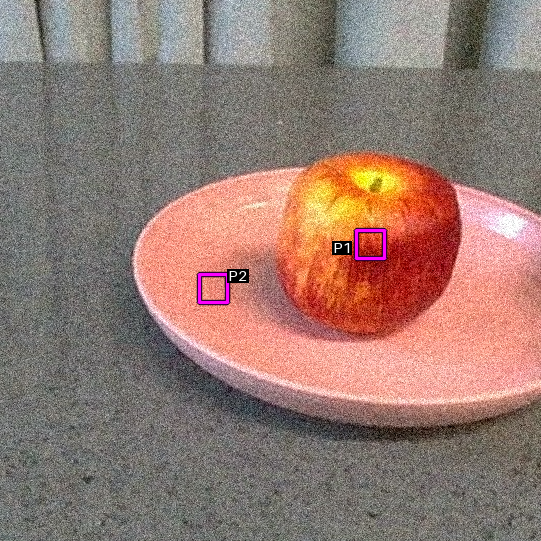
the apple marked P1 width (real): 0.07 m.
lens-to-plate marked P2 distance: 0.36 m.
